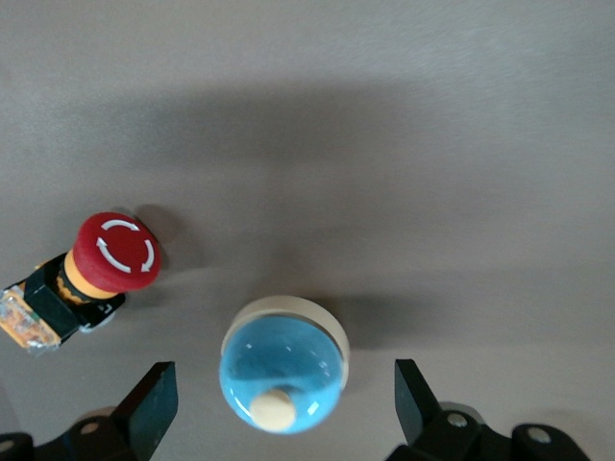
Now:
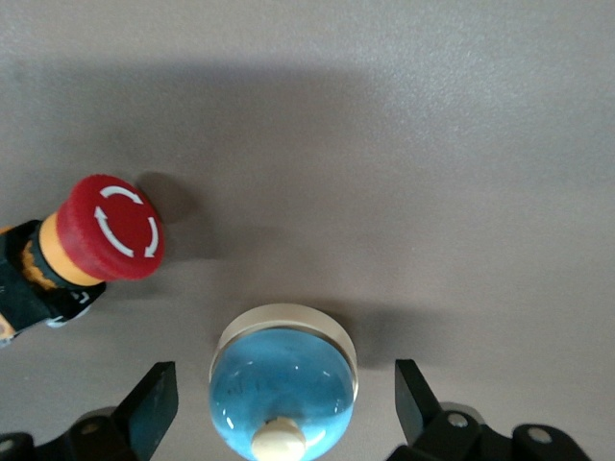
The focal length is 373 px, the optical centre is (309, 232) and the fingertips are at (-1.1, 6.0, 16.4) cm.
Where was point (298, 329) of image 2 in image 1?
[288, 316]
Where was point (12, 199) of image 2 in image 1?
[49, 239]
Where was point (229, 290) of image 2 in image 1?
[228, 290]
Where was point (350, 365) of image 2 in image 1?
[337, 346]
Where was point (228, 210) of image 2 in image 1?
[216, 226]
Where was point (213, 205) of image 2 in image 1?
[202, 223]
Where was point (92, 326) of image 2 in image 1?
[121, 331]
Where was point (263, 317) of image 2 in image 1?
[258, 308]
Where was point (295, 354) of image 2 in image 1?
[286, 336]
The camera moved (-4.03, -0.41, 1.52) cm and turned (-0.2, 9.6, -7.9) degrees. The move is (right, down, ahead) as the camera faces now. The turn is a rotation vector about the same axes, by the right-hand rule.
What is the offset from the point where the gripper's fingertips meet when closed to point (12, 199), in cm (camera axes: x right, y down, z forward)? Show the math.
In image 1: (49, 239)
Lens distortion: small
With the camera's turn undone = (49, 239) rotated by (0.2, -9.6, 7.9) degrees = (-55, 193)
Shift in x = -55 - 12 = -67 px
Pixels from centre = -55 - 309 = -364 px
Depth = (focal length * move right - pixels from centre * move ahead) / shift = (373 * (-4.03) - (-364) * 1.52) / (-67) = (-1503.19 - (-553.28)) / (-67) = -949.91 / (-67) = 14.2 cm
Right of the camera: about -11.5 cm
Down from the camera: about -1.3 cm
Offset = (right, down, depth) - fingertips = (-11.5, -1.3, 14.2) - (-1.1, 6.0, 16.4) = (-10.4, -7.3, -2.2) cm
Would the fingertips close on that exact spot? no
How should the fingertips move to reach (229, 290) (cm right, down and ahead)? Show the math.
In image 1: (228, 290)
Lens distortion: small
With the camera's turn undone = (228, 290) rotated by (0.2, -9.6, 7.9) degrees = (152, 275)
Shift in x = 152 - 229 = -77 px
Pixels from centre = 152 - 309 = -157 px
Depth = (focal length * move right - pixels from centre * move ahead) / shift = (373 * (-4.03) - (-157) * 1.52) / (-77) = (-1503.19 - (-238.64)) / (-77) = -1264.55 / (-77) = 16.4 cm
Right of the camera = (x - centre x) * depth / focal length = (229 - 309) * 16.4 / 373 = -3.5 cm
Down from the camera = (y - centre y) * depth / focal length = (290 - 232) * 16.4 / 373 = 2.6 cm
Offset = (right, down, depth) - fingertips = (-3.5, 2.6, 16.4) - (-1.1, 6.0, 16.4) = (-2.4, -3.4, 0.0) cm
Would the fingertips close on that exact spot? no
